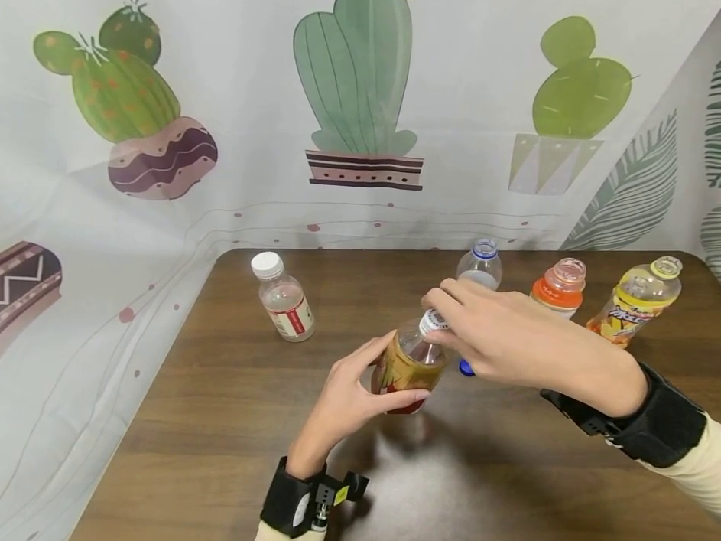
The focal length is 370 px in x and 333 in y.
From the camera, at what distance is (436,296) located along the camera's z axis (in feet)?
1.033

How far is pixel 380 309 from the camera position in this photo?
0.677m

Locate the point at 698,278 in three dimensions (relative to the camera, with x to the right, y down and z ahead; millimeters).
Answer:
(634, 16, 628)

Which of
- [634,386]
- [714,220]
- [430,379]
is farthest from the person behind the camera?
[714,220]

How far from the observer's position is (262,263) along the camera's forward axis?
0.513 meters

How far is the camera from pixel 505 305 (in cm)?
27.7

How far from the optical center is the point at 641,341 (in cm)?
55.7

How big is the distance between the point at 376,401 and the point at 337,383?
4.6 cm

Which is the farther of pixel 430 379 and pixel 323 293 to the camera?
pixel 323 293

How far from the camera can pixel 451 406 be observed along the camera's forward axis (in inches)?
21.43

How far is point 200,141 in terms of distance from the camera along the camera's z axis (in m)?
0.597

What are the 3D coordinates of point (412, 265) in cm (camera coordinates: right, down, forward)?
(10.5, -1.1, 74.0)

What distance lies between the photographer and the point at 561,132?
50.2 cm

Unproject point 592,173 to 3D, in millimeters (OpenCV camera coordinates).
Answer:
(370, -173, 552)

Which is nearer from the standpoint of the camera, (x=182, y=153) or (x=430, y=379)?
(x=430, y=379)

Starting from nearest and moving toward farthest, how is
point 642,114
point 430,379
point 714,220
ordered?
point 430,379
point 642,114
point 714,220

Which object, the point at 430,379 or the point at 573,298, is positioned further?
the point at 573,298

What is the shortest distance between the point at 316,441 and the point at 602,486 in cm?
37.7

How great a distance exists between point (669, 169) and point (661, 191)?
4.9 centimetres

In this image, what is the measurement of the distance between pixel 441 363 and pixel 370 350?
0.273ft

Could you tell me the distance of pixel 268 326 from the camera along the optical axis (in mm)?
680

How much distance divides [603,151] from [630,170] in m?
0.074

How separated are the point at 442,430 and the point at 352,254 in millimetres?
411
